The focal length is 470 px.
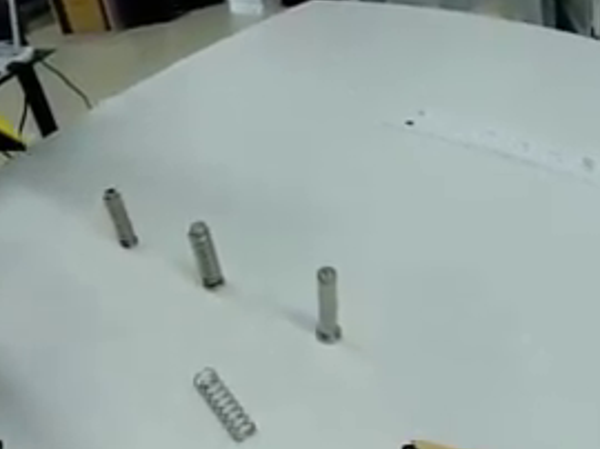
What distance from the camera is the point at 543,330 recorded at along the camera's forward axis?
29.5 centimetres

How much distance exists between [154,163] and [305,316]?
0.970 feet

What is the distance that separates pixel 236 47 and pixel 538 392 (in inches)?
31.33

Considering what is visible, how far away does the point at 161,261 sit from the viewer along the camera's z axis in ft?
1.26

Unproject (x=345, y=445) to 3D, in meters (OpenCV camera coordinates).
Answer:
(0.031, 0.123, 0.247)

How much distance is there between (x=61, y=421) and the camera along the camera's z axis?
0.26 metres

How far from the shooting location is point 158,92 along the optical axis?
0.72m

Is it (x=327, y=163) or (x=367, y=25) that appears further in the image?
(x=367, y=25)

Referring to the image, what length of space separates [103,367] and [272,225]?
0.616ft

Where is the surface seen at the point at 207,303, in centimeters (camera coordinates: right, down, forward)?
(-6.8, 5.9, 34.3)

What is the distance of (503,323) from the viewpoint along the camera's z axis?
304 millimetres

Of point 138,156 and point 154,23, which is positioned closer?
point 138,156

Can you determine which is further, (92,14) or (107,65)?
(92,14)

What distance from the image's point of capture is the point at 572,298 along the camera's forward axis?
0.31 m

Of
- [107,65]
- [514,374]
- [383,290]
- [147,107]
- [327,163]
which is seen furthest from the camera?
[107,65]

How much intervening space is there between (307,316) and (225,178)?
0.21 metres

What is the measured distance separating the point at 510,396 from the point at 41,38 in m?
6.04

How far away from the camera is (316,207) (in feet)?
1.40

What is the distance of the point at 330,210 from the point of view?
1.383 ft

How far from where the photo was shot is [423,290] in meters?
0.34

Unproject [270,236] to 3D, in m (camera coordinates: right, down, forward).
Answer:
(-0.025, 0.010, 0.398)

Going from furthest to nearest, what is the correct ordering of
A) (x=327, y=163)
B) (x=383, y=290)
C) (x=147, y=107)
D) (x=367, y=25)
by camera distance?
(x=367, y=25), (x=147, y=107), (x=327, y=163), (x=383, y=290)

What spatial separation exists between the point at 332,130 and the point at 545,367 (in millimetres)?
358
